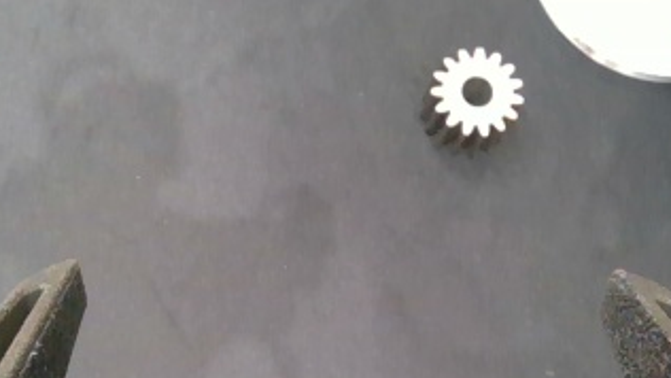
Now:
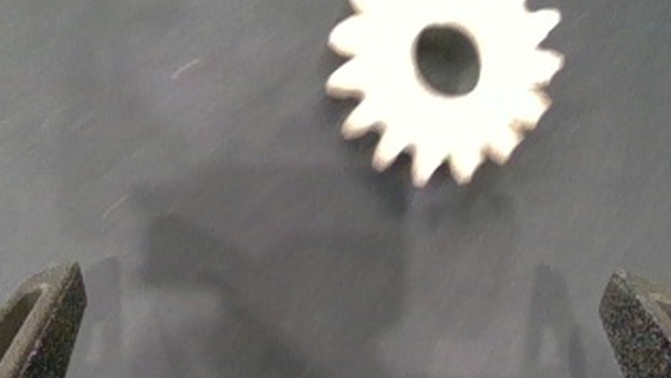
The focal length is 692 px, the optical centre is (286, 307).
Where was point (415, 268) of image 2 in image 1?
[455, 194]
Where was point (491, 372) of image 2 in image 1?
[488, 250]
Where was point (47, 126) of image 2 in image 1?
[298, 105]
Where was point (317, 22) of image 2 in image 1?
[422, 82]
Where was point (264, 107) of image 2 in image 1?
[394, 112]
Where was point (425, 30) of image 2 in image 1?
[470, 82]
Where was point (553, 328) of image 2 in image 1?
[520, 233]
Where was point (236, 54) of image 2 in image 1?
[385, 89]
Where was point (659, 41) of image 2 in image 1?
[575, 112]
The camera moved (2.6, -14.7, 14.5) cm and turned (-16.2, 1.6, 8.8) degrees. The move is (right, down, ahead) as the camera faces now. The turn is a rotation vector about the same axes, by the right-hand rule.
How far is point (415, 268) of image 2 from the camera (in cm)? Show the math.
Match in image 1: (455, 194)
Lens distortion: small
Without the rotation = (455, 194) rotated by (16.2, -1.6, -8.8) degrees = (413, -47)
Disparity in y = -47 - 268 = -315 px
Pixels from centre = -47 - 307 = -354 px
Depth = (focal length * move down - pixels from centre * move ahead) / disparity = (692 * (-14.7) - (-354) * 14.5) / (-315) = (-10172.4 - (-5133)) / (-315) = -5039.4 / (-315) = 16.0 cm
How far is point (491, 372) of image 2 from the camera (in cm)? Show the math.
Match in image 1: (488, 250)
Lens distortion: small
Without the rotation = (488, 250) rotated by (16.2, -1.6, -8.8) degrees = (454, 13)
Disparity in y = 13 - 372 = -359 px
Pixels from centre = 13 - 307 = -294 px
Depth = (focal length * move down - pixels from centre * move ahead) / disparity = (692 * (-14.7) - (-294) * 14.5) / (-359) = (-10172.4 - (-4263)) / (-359) = -5909.4 / (-359) = 16.5 cm
